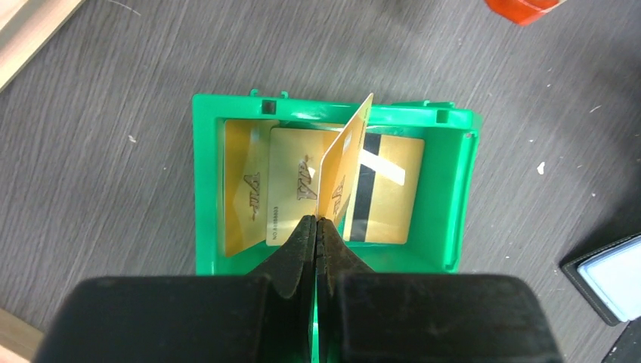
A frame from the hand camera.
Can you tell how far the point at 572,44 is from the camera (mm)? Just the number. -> 254
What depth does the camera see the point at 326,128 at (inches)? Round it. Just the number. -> 9
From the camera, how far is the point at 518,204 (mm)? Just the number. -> 281
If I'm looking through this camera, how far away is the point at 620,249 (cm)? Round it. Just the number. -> 30
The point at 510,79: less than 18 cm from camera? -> No
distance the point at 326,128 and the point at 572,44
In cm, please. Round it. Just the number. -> 21
